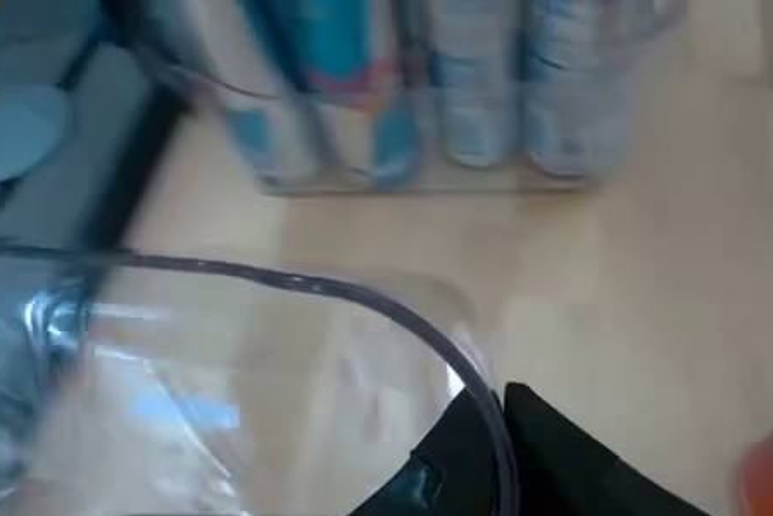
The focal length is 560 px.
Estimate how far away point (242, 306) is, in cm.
31.9
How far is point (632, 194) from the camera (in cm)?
31.8
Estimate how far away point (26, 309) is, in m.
0.338
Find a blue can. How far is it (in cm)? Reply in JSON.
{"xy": [344, 28], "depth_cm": 24.1}
